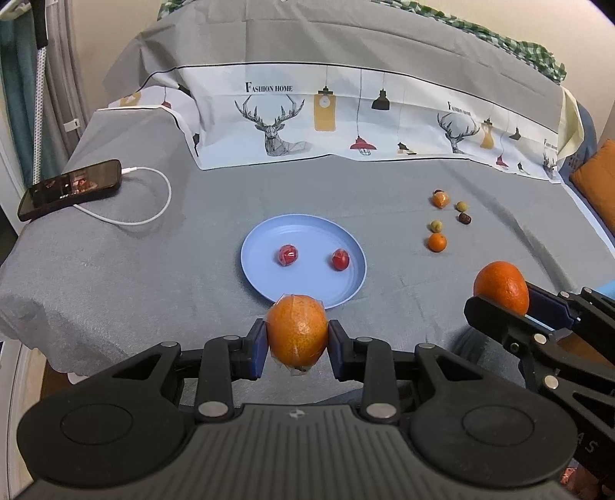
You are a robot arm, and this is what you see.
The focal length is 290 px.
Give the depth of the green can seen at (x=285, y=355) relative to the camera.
I can't spot any green can.

Give the pixel coordinates of a blue plate.
(x=261, y=269)

Given 20cm, is pixel (x=517, y=331) nearer the camera than that? Write 1 for yes and 0 for no.
1

Do you have the patterned white cloth in sight? Write 1 for yes and 0 for no.
1

